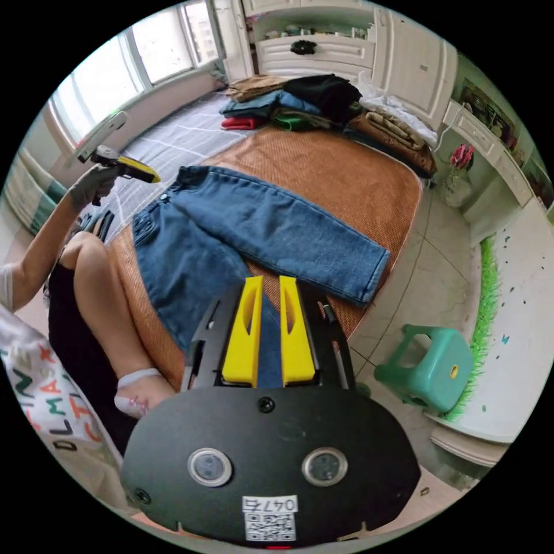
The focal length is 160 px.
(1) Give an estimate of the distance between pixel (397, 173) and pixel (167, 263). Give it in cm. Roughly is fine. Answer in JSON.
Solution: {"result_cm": 74}
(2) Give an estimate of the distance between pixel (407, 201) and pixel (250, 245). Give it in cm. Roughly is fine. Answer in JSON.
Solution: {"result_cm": 47}
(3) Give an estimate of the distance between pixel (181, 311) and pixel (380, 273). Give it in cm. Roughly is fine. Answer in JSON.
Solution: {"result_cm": 38}
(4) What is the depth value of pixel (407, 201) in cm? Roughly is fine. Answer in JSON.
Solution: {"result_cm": 36}
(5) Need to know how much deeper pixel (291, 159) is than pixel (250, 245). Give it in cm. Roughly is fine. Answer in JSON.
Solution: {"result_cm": 12}
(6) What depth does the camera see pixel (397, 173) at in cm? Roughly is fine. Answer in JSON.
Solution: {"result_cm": 39}
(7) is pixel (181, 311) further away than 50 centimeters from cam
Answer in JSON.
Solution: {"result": false}
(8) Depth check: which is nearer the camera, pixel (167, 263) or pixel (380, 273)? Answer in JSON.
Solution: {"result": "pixel (380, 273)"}
